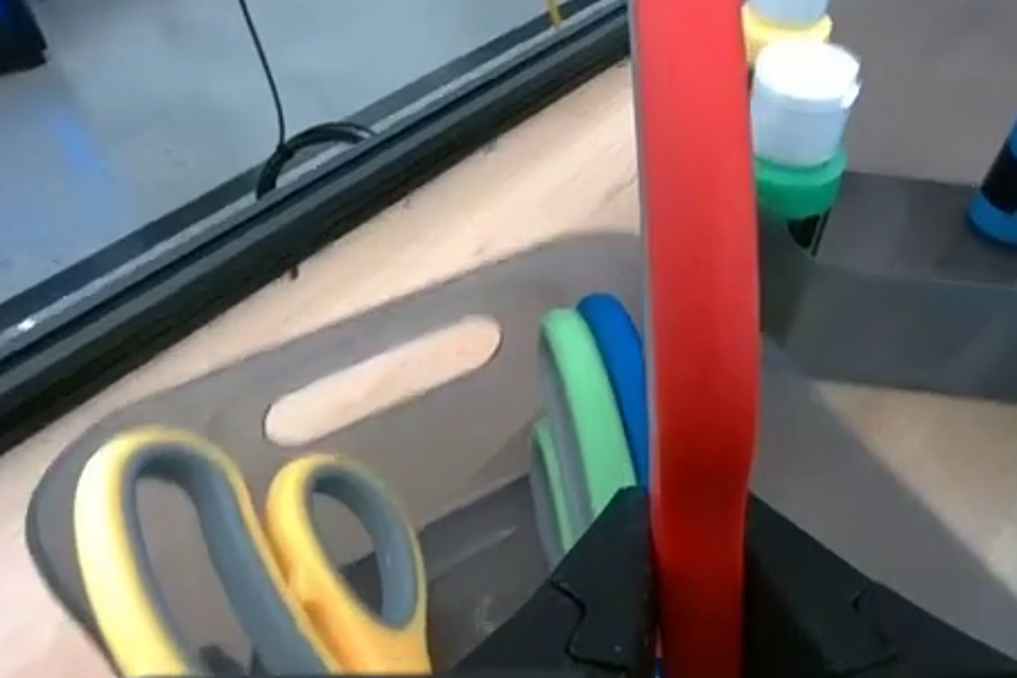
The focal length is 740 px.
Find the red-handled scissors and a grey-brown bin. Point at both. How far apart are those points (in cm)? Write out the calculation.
Red-handled scissors: at (690, 310), depth: about 6.7 cm
Grey-brown bin: at (337, 401), depth: about 17.7 cm
Offset across the image: about 7.4 cm
Depth offset = 17.7 - 6.7 = 11.0 cm
Total distance = sqrt(offset across the image^2 + depth offset^2) = sqrt(7.4^2 + 11.0^2) = 13.3 cm
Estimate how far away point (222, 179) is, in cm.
162.6
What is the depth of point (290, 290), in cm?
26.7
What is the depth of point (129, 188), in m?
1.588
